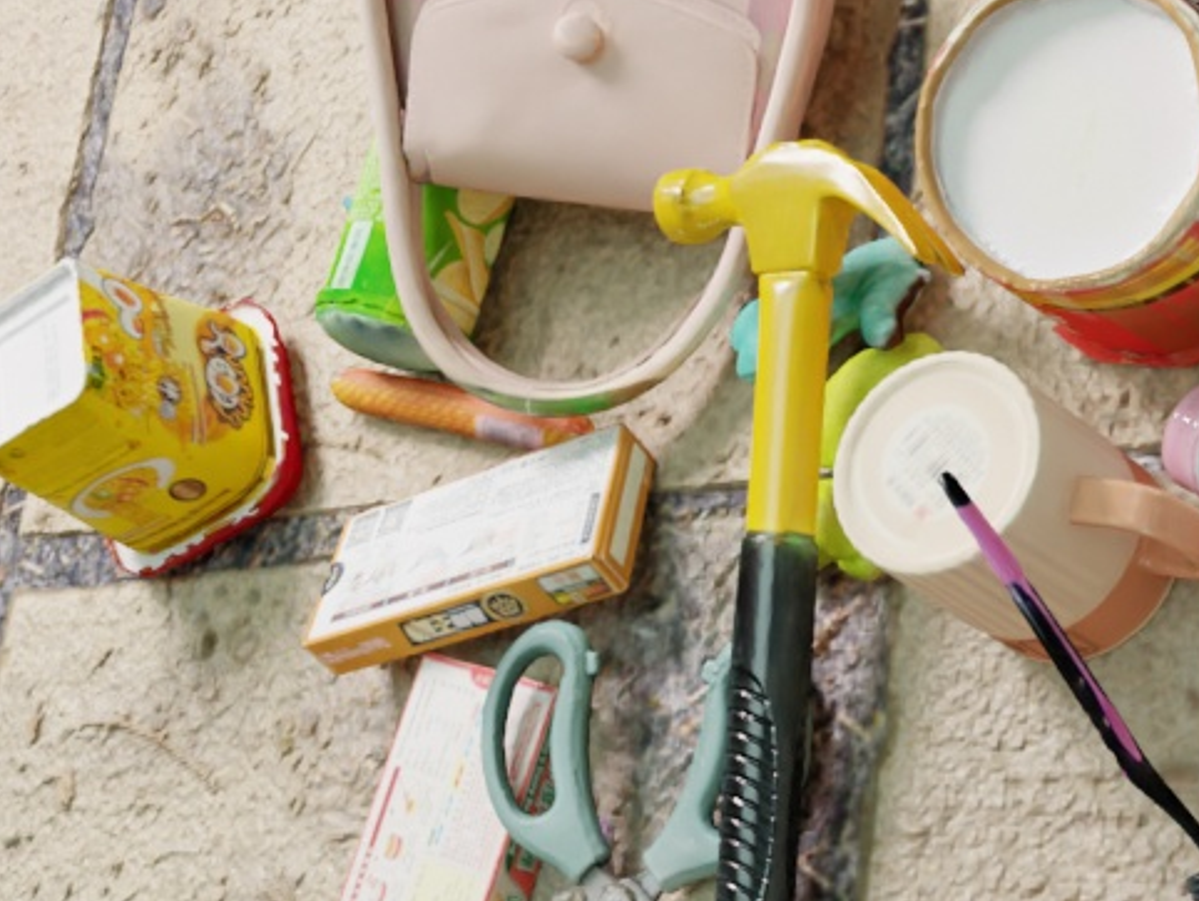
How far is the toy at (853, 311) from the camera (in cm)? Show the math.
Edge pixels: (733, 365), (924, 270)
Physical size ≈ 8.3 cm
Size in the image = √((924 - 733)² + (365 - 270)²) = 213 px
Focal length ≈ 2280 px
Depth = focal length · physical size / size in the image = 2280 · 8.3 / 213 = 88.8 cm
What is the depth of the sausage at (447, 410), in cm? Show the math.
Edge pixels: (333, 380), (582, 435)
Physical size ≈ 11.2 cm
Size in the image = √((582 - 333)² + (435 - 380)²) = 255 px
Depth = focal length · physical size / size in the image = 2280 · 11.2 / 255 = 100.1 cm
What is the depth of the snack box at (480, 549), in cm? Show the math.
Edge pixels: (313, 616), (649, 498)
Physical size ≈ 14.8 cm
Size in the image = √((649 - 313)² + (616 - 498)²) = 356 px
Depth = focal length · physical size / size in the image = 2280 · 14.8 / 356 = 94.8 cm
